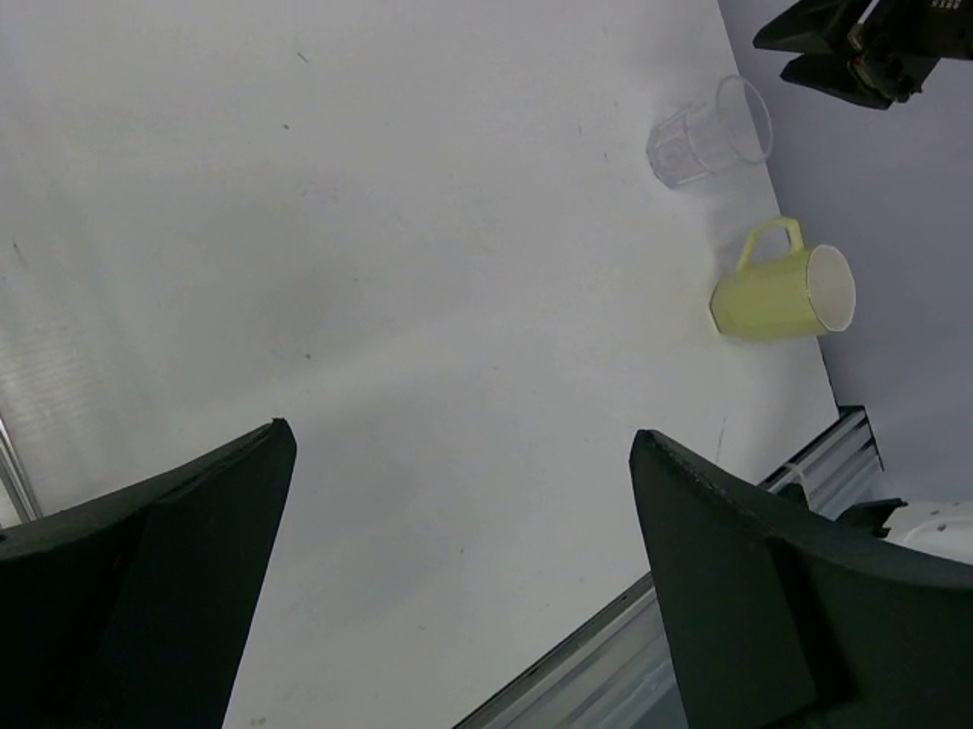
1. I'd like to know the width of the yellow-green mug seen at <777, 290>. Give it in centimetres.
Somewhere near 12.3 centimetres.
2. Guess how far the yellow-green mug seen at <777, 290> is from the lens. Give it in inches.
That's 21.7 inches.
